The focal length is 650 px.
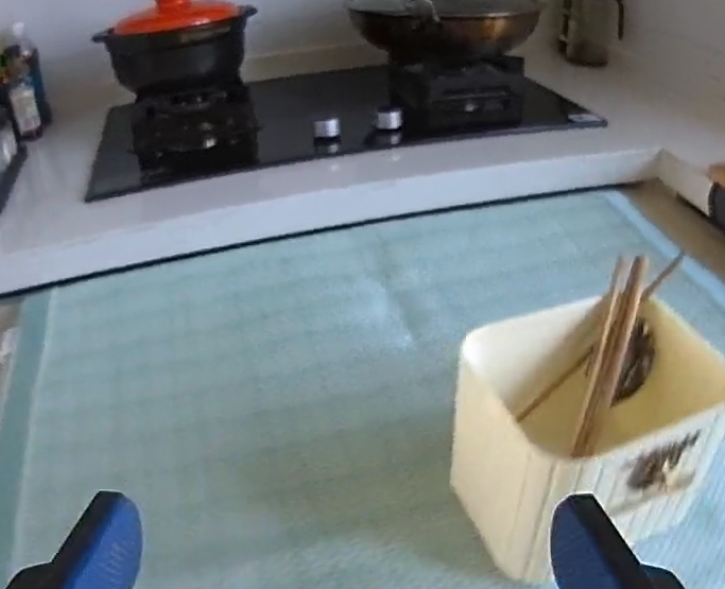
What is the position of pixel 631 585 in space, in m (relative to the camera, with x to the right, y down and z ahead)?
(0.041, 0.043, 0.085)

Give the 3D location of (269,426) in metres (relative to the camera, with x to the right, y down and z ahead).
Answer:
(-0.077, 0.109, 0.534)

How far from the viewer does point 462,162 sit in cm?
82.3

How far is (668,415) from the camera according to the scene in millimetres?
431

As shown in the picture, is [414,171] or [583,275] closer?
[583,275]

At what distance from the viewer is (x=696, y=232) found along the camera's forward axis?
782 mm

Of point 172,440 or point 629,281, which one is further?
point 172,440

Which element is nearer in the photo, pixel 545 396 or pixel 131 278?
pixel 545 396

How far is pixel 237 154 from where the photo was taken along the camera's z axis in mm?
872

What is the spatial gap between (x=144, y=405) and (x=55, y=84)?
849 millimetres

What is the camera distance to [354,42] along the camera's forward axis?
1.250 m

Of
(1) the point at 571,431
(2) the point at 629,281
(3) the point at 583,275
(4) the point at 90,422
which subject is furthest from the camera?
(3) the point at 583,275

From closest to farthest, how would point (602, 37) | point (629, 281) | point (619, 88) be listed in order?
point (629, 281), point (619, 88), point (602, 37)

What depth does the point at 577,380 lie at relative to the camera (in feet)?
1.542

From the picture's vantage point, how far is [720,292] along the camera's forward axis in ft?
2.190

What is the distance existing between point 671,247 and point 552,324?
40.4 cm

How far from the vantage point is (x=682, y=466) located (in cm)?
36.9

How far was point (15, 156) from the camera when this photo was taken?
938mm

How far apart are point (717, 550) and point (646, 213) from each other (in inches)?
20.95

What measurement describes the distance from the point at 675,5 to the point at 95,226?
103.6 cm

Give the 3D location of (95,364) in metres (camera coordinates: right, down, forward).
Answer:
(-0.264, 0.067, 0.608)

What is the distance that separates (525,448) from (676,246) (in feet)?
1.742

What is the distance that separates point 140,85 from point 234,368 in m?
0.519
